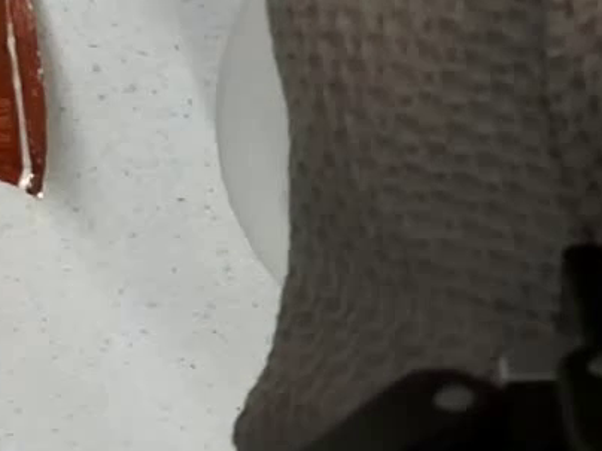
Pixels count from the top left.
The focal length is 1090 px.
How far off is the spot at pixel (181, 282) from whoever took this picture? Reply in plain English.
Estimated at 49.2 centimeters.
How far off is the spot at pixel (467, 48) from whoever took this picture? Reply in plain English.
Estimated at 16.3 centimeters.
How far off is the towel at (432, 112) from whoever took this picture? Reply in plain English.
Estimated at 16.8 centimeters.
